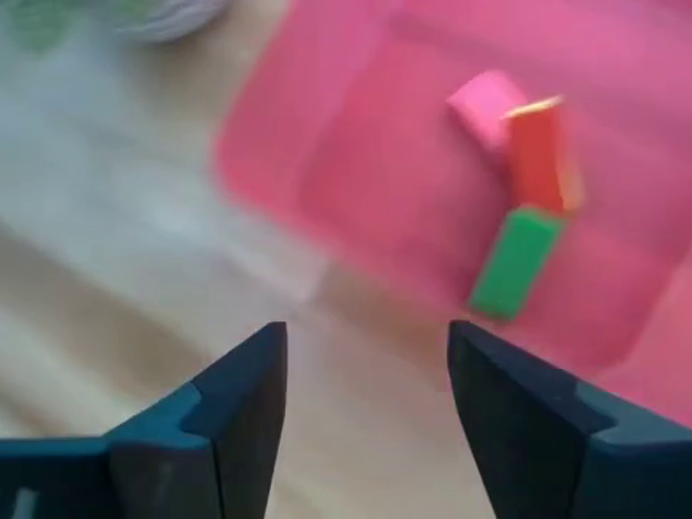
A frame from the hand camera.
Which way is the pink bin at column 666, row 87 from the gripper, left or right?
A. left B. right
B
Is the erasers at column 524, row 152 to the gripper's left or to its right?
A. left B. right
B
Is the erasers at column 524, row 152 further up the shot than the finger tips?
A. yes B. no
A
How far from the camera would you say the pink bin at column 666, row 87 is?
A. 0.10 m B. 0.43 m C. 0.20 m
C
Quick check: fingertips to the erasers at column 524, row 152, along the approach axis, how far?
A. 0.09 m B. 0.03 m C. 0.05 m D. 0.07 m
A
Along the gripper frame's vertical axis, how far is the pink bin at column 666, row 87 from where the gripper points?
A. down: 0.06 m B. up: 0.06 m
B
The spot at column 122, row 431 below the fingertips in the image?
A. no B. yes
B
